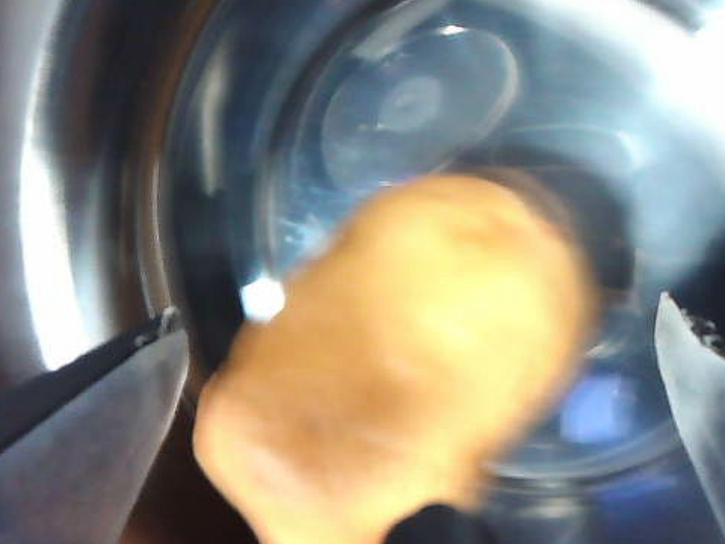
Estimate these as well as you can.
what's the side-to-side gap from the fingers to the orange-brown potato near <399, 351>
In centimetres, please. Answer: 0.5 centimetres to the left
